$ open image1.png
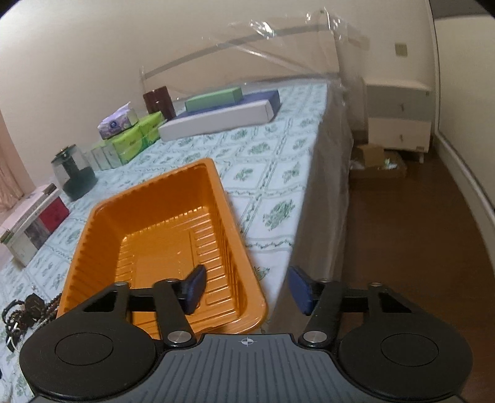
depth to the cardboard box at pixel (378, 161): 1.088 meters
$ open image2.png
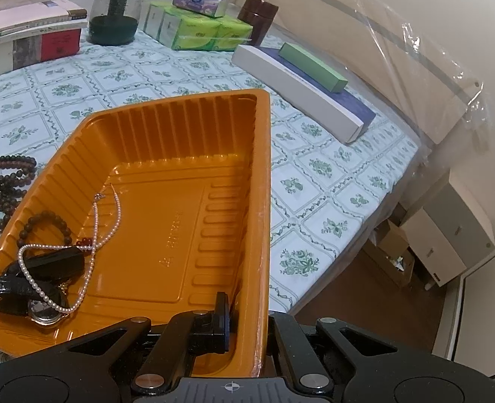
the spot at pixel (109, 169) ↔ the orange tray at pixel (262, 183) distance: 0.220 meters
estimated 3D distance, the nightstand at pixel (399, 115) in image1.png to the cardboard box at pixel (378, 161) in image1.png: 0.310 meters
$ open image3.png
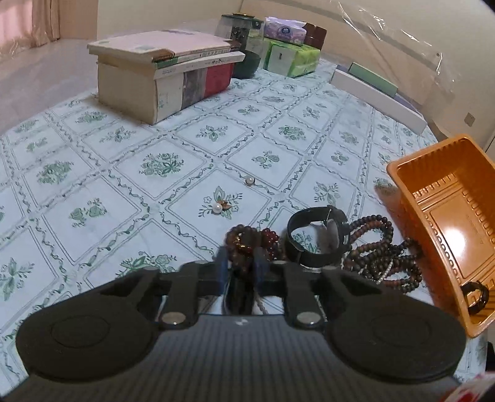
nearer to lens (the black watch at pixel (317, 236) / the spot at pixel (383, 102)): The black watch at pixel (317, 236)
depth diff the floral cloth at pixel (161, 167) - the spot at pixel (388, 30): -0.779 meters
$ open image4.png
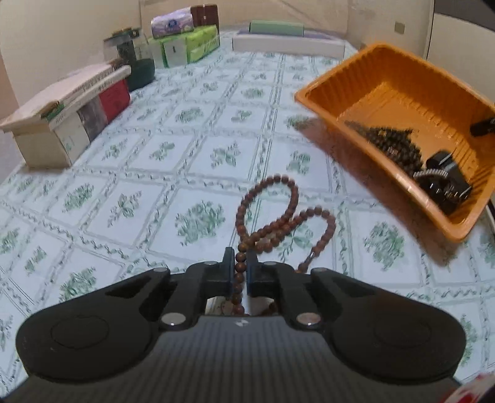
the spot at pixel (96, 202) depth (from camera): 0.231 meters
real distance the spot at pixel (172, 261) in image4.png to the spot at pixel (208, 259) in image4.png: 0.031 meters
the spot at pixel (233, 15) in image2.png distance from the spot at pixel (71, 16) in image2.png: 0.546 meters
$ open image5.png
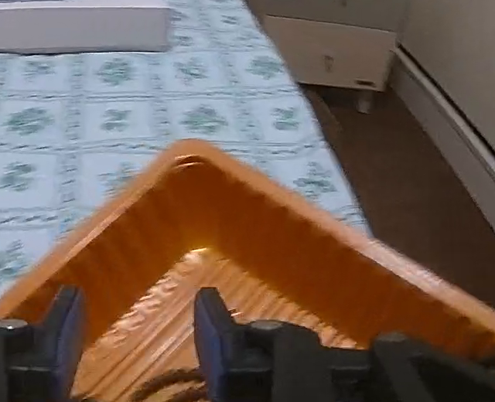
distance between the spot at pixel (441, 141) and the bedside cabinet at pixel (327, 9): 0.517 meters
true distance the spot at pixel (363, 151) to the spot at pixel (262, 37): 0.918 meters
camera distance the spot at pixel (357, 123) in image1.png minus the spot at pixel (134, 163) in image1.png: 0.751 meters
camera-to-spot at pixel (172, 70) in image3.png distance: 0.271 meters
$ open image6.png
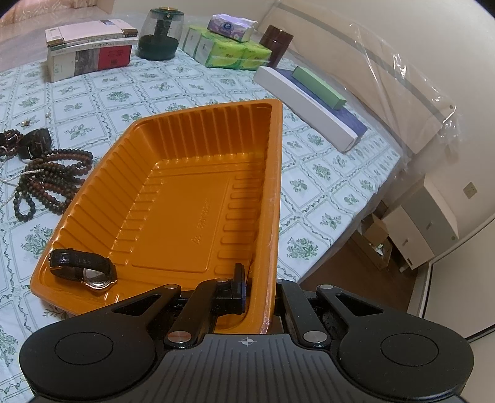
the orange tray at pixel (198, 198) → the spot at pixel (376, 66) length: 1.537 meters
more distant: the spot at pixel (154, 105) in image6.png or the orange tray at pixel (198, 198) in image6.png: The spot at pixel (154, 105) in image6.png
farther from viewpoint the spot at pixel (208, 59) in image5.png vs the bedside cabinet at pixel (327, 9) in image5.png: The bedside cabinet at pixel (327, 9) in image5.png
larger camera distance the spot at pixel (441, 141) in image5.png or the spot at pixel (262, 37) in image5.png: The spot at pixel (441, 141) in image5.png
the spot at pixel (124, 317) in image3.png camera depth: 0.055 meters
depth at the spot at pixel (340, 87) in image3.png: 0.618 meters
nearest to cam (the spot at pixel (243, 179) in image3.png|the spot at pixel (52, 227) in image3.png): The spot at pixel (52, 227) in image3.png
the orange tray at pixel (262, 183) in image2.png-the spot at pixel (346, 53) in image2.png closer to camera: The orange tray at pixel (262, 183) in image2.png
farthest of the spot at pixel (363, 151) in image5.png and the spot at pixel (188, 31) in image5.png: The spot at pixel (363, 151) in image5.png
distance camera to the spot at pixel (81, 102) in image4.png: 0.283 meters
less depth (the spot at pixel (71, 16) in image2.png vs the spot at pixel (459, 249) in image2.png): The spot at pixel (71, 16) in image2.png
